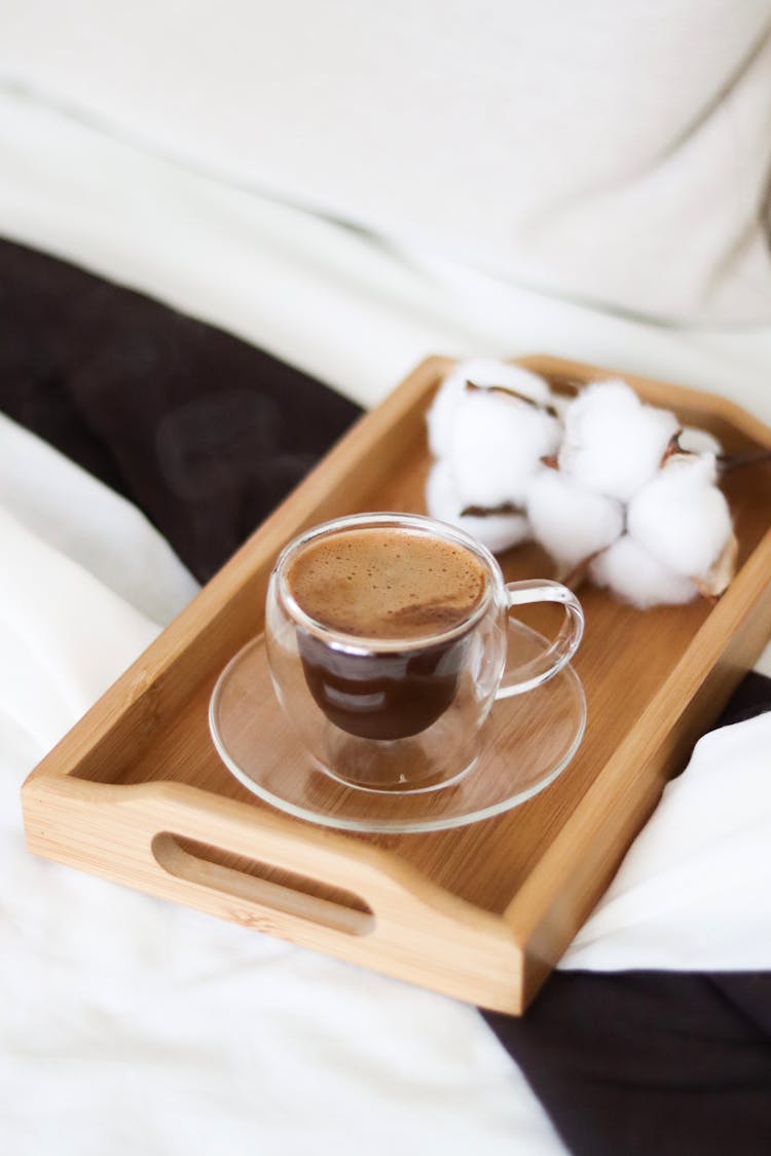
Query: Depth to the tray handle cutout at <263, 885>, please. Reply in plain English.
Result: Approximately 27.4 inches.
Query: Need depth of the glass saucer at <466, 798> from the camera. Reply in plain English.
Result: About 28.3 inches.
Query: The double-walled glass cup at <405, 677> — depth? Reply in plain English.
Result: 27.4 inches, roughly.
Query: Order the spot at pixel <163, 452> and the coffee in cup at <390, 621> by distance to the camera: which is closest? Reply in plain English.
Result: the coffee in cup at <390, 621>
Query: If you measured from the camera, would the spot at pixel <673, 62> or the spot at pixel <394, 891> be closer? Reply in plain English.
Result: The spot at pixel <394, 891> is nearer.
